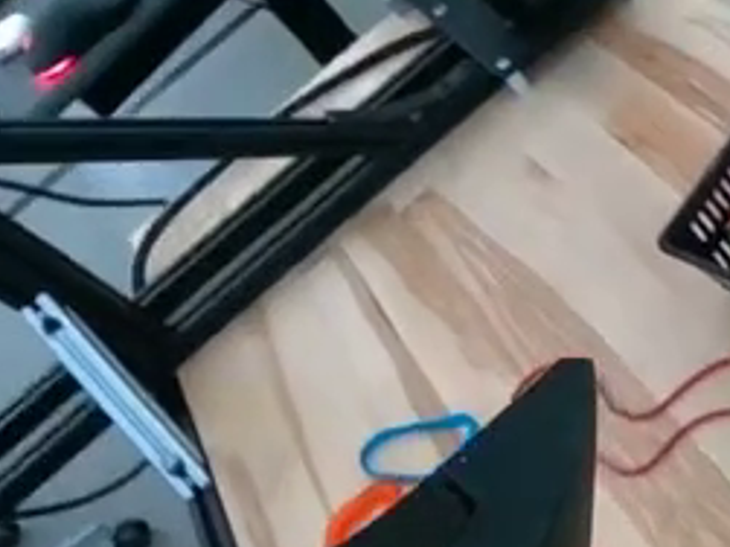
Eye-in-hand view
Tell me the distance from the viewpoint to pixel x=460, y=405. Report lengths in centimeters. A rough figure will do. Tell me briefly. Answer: The camera sees pixel x=460, y=405 at a depth of 53 centimeters.
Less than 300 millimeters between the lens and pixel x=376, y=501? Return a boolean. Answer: False
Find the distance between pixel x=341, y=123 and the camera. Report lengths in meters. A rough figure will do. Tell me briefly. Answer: In this image, the depth of pixel x=341, y=123 is roughly 0.65 meters.
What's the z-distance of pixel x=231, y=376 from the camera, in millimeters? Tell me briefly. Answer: From where the picture was taken, pixel x=231, y=376 is about 662 millimeters away.
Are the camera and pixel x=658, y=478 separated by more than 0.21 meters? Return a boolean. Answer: True
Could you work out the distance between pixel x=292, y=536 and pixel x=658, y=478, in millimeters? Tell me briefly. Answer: A string stretched from pixel x=292, y=536 to pixel x=658, y=478 would measure 217 millimeters.
